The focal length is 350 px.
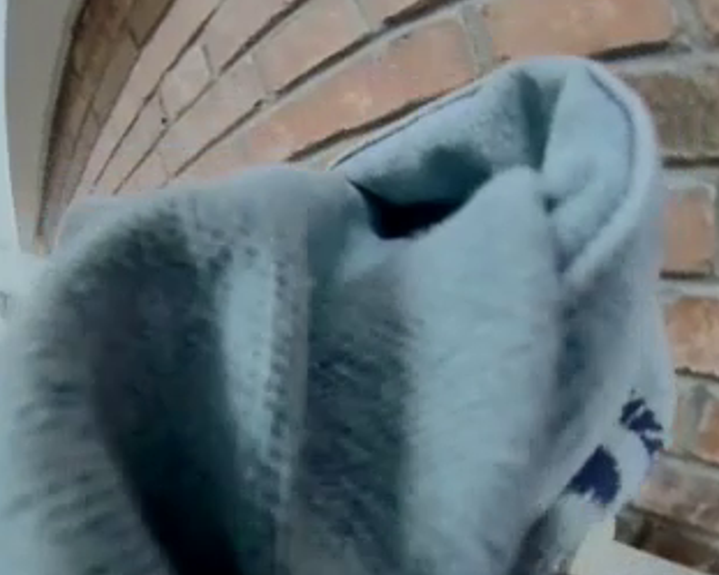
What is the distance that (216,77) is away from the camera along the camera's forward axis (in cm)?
33.5

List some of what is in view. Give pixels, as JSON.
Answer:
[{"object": "light blue garment", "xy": [280, 474]}]

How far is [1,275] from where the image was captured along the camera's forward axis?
54.46 inches

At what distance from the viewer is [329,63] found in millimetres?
269

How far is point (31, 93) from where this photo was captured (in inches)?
17.94

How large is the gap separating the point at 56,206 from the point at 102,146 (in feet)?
2.274

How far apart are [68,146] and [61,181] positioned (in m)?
0.232

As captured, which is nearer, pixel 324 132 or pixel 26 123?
pixel 324 132

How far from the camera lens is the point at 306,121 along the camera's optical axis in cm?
30.2

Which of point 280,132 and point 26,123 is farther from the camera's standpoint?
point 26,123

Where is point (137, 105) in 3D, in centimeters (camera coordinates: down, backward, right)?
(-28.8, -43.2, -29.3)

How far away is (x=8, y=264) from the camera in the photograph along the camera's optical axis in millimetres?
1423

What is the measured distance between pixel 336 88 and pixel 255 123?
10.2 cm

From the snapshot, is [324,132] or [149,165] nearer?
[324,132]

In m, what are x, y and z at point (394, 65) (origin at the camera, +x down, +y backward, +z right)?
(-0.153, -0.245, 0.032)

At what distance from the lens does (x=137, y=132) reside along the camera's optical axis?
1.519ft

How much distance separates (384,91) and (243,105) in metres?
0.154

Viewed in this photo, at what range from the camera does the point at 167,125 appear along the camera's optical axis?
0.415 m
